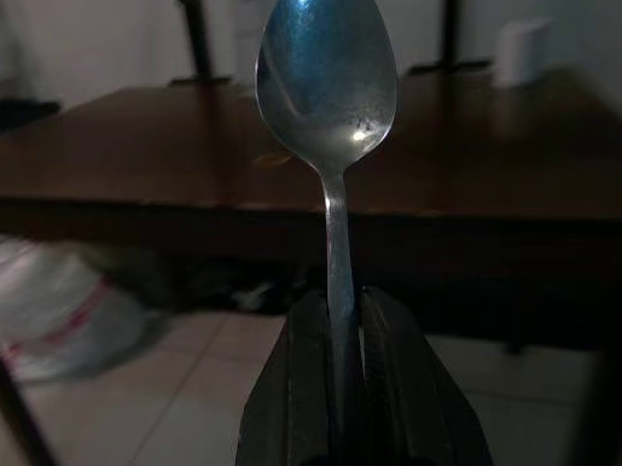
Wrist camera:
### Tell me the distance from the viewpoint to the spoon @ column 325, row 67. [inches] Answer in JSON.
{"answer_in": 5.2}

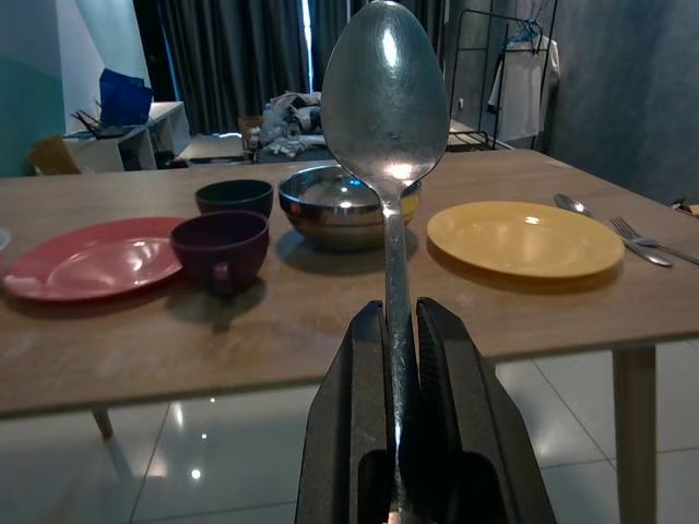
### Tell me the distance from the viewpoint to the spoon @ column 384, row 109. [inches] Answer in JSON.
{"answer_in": 5.5}

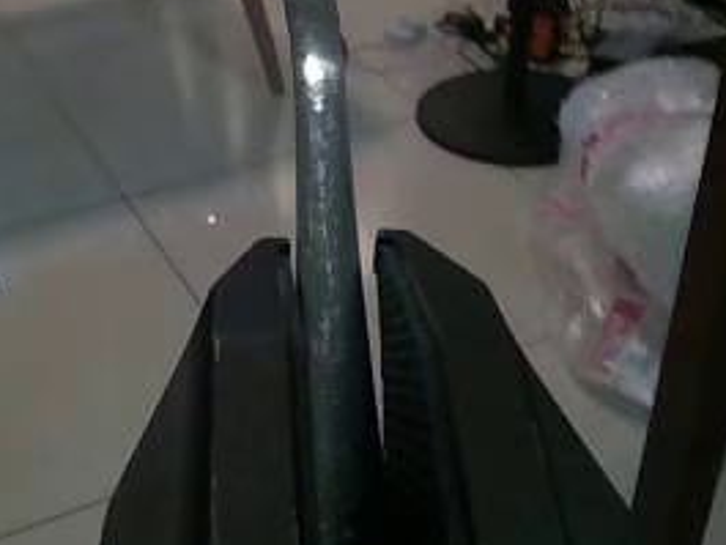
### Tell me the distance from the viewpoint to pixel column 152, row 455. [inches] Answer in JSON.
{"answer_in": 3.4}

